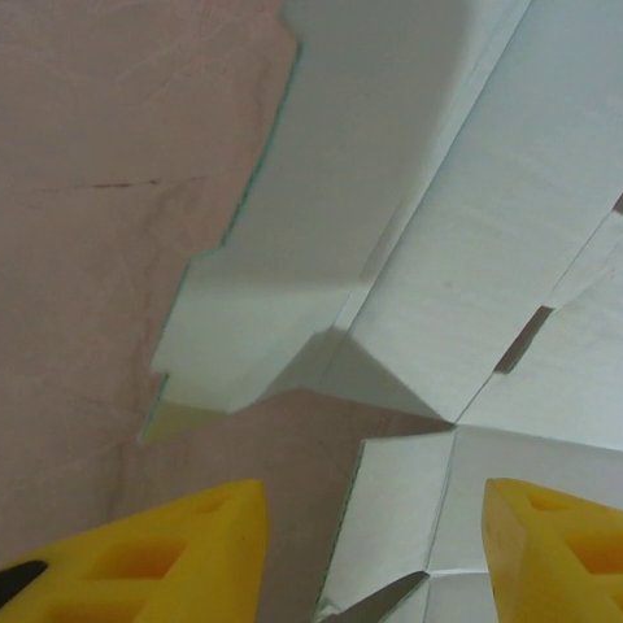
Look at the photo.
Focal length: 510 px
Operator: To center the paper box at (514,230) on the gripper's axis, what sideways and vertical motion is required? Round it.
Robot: 0.03 meters right and 0.04 meters up
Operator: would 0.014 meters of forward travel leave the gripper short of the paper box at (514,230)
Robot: Yes
